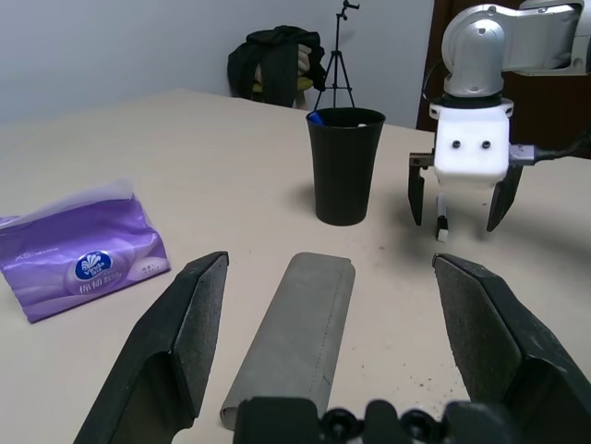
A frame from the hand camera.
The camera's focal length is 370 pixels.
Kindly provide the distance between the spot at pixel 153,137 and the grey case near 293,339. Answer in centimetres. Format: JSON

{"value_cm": 60.1}

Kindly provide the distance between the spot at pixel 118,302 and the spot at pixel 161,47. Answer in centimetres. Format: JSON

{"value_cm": 142.9}

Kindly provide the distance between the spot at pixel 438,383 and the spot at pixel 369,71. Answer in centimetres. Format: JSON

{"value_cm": 225.7}

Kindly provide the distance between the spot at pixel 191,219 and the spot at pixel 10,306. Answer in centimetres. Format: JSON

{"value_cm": 18.7}

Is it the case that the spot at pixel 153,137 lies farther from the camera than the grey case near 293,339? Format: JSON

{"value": true}

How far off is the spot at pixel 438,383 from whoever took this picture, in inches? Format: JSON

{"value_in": 9.3}

